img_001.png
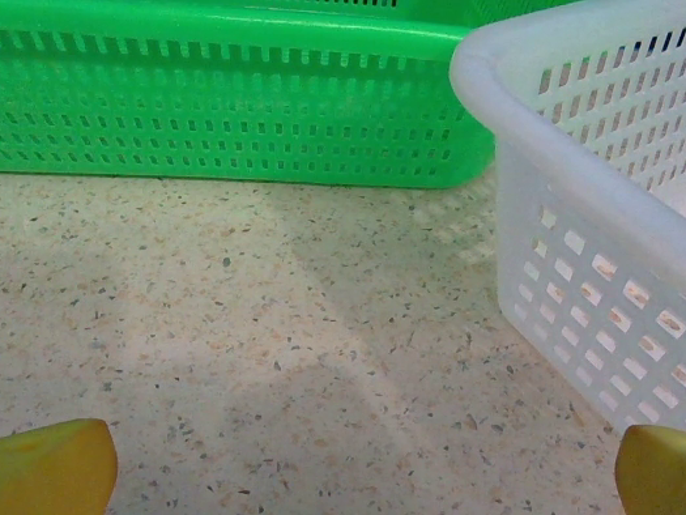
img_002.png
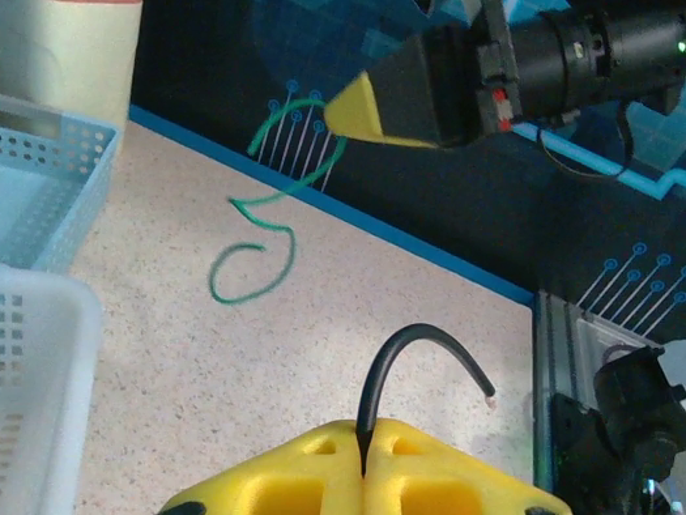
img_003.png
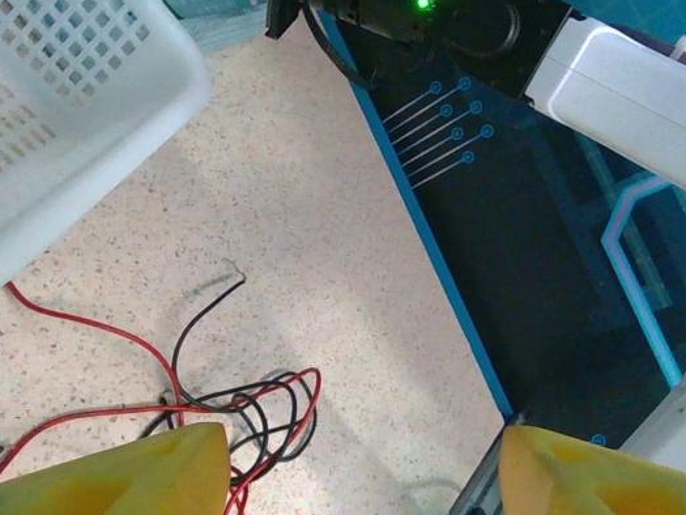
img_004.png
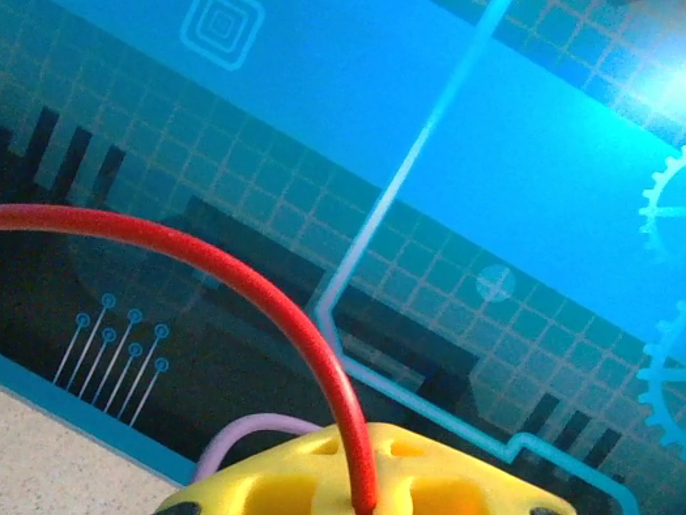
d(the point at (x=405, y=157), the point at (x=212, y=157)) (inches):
8.4
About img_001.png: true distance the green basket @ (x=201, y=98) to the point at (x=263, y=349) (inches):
3.9
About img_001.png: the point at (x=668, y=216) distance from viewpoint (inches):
3.9
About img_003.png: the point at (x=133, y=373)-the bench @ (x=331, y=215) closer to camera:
point at (x=133, y=373)
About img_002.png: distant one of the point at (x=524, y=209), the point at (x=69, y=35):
point at (x=524, y=209)
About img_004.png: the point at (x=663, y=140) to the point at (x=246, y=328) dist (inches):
19.6
